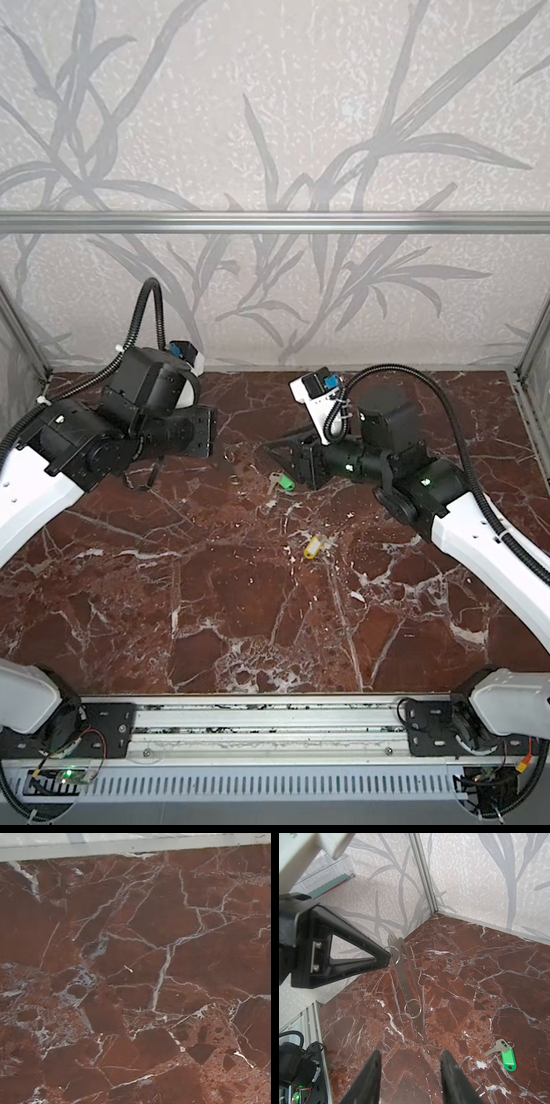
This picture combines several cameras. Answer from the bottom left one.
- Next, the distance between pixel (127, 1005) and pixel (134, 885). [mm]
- 155 millimetres
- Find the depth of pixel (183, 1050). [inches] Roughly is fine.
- 16 inches
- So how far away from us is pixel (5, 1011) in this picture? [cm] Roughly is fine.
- 47 centimetres
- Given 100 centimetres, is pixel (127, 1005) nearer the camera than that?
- yes
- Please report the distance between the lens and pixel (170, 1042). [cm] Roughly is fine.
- 42 centimetres
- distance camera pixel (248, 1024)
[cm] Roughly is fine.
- 41 centimetres
